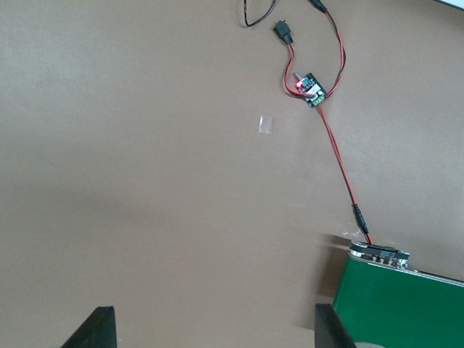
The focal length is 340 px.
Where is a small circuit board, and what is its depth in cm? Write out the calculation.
Location: (308, 85)
Edges: (297, 73), (320, 102)
Apparent span = √((320 − 297)² + (102 − 73)²) = 37 px
True span ≈ 6.3 cm
Depth = focal length × true span ÷ apparent span = 340 × 6.3 ÷ 37 = 57.9 cm
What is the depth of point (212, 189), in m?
0.596
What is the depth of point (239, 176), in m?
0.596
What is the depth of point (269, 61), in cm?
57.2
